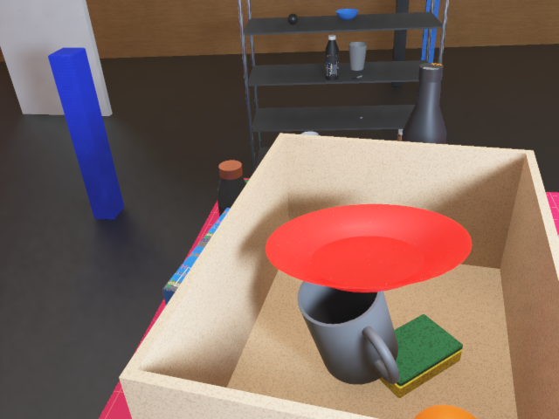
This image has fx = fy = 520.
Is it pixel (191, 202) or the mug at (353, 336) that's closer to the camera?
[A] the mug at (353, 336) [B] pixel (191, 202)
A
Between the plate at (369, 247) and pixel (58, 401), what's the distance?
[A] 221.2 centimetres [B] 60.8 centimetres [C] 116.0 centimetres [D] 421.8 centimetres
C
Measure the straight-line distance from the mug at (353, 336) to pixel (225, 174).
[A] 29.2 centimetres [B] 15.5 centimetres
A
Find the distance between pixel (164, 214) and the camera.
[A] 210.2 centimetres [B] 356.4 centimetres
A
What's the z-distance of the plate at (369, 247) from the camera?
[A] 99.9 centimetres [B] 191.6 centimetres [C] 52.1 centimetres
C
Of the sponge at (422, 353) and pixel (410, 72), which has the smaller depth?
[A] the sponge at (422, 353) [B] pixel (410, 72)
A
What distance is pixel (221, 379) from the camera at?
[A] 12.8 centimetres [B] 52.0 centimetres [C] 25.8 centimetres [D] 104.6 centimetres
B
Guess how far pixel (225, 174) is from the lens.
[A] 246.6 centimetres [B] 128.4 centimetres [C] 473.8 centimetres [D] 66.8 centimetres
D
